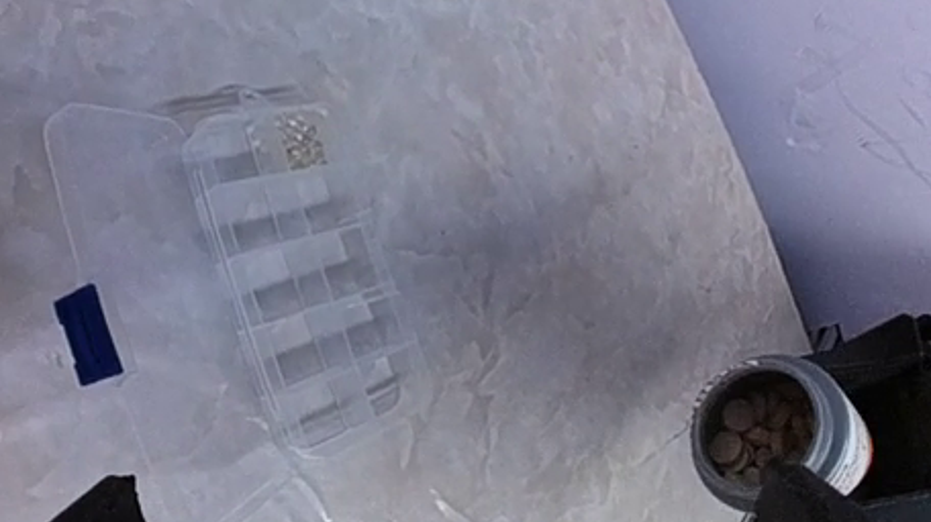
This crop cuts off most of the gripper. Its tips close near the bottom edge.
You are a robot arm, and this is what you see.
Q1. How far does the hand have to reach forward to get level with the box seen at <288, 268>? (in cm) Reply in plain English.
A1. Moving straight along its axis, the tool tip reaches the level of the box seen at <288, 268> after 16.3 centimetres.

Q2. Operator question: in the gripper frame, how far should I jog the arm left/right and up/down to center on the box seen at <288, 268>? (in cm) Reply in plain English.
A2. Aligning the claw with the box seen at <288, 268> in the tool frame takes 5.9 centimetres left and 6.8 centimetres down.

